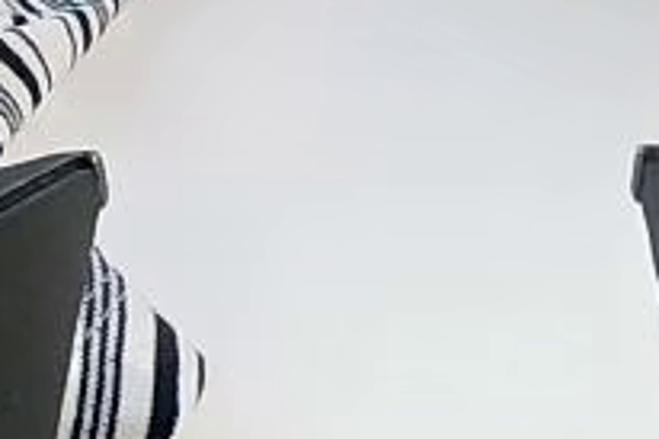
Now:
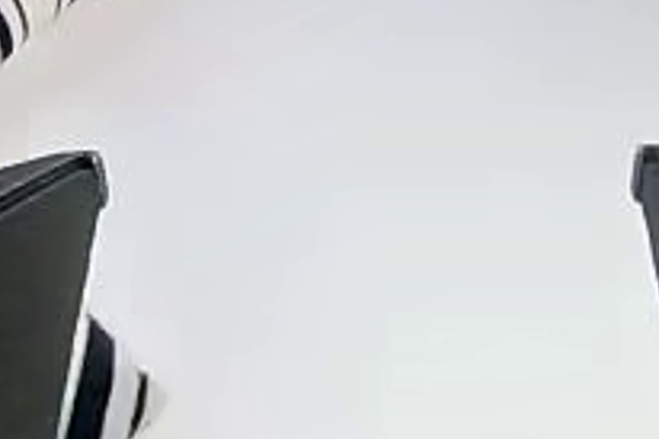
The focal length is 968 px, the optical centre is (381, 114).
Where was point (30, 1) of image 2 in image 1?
[51, 58]
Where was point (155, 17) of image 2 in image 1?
[150, 58]
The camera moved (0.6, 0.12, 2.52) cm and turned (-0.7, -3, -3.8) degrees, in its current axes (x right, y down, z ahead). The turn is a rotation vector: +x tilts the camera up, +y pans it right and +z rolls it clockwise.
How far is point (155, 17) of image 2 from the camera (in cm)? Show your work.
Match in image 1: (150, 58)
Lens distortion: small
With the camera's turn undone = (150, 58) rotated by (0.7, 3, 3.8) degrees = (207, 33)
Disparity in x = 207 − 155 = 52 px
Pixels from centre = 207 − 381 = -174 px
Depth = (focal length × move right − pixels from centre × move ahead) ÷ disparity = (968 × 0.6 − (-174) × 2.52) ÷ 52 = (580.8 − (-438.48)) ÷ 52 = 1019.28 ÷ 52 = 19.6 cm
